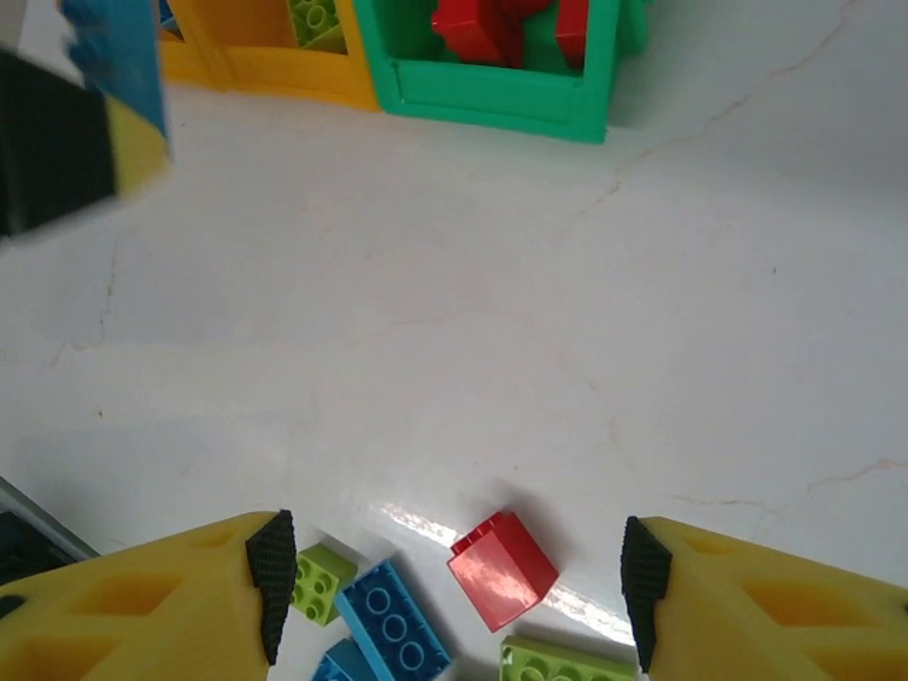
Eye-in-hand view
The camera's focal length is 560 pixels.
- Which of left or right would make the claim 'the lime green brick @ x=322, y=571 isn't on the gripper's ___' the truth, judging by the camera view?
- Right
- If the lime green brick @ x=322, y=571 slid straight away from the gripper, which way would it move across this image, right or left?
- Left
